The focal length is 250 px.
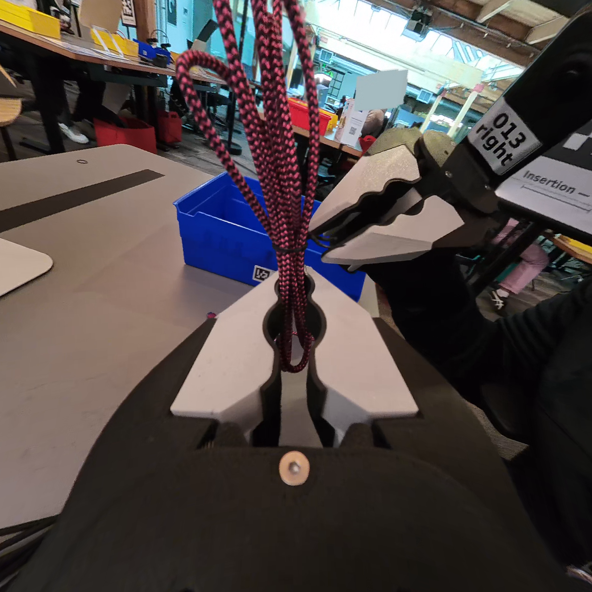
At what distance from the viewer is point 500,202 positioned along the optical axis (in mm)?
470

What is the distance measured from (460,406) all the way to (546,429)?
0.944ft

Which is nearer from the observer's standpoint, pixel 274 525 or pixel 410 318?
pixel 274 525

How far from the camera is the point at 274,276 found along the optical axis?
12.1 cm

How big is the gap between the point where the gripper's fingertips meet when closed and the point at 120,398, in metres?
0.218

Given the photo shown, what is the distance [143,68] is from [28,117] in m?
1.398

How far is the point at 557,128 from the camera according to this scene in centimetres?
14.0

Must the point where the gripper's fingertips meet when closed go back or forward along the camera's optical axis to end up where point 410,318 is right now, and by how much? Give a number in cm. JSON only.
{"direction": "forward", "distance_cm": 15.5}

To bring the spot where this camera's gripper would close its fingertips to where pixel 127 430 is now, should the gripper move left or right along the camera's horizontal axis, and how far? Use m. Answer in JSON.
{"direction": "left", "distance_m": 0.040}

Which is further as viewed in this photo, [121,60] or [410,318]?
[121,60]

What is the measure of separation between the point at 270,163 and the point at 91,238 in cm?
42.8

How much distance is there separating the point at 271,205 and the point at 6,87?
0.378m

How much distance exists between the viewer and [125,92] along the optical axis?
2557 millimetres

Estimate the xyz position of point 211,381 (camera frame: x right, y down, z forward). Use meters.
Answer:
(-0.024, 0.024, 0.071)

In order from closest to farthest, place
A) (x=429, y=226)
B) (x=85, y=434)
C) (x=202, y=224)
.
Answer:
1. (x=429, y=226)
2. (x=85, y=434)
3. (x=202, y=224)

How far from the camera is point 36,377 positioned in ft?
0.748

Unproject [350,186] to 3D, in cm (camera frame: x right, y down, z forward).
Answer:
(2.8, -5.7, 12.9)

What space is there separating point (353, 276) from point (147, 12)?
4707 millimetres

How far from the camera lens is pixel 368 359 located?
7.8cm

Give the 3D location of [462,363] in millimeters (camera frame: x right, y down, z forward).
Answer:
(216, 87, 323)

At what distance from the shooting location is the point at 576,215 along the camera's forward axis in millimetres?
407

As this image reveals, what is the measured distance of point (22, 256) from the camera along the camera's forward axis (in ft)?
1.038

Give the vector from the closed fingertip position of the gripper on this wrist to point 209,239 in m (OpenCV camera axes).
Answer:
(-0.125, -0.066, 0.206)

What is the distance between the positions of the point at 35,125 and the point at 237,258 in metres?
3.315

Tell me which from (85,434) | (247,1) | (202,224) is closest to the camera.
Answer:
(85,434)

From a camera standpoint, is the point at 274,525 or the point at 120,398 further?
the point at 120,398

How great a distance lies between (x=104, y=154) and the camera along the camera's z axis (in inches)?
24.56
